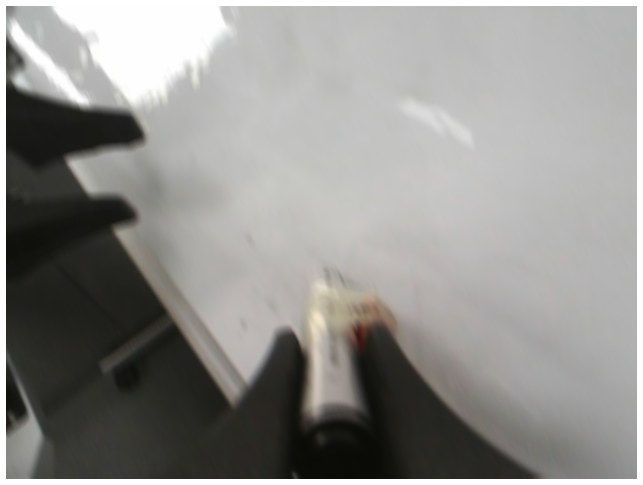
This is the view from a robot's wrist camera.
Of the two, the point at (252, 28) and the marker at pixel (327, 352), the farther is the point at (252, 28).
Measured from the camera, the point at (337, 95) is 25.9 cm away.
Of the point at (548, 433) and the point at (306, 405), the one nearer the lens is the point at (306, 405).
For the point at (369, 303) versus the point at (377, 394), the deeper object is the point at (369, 303).
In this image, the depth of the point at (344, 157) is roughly 25.6 cm.
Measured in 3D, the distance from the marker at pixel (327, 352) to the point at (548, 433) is 14.5 cm.
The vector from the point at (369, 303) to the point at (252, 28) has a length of 24.2 cm.
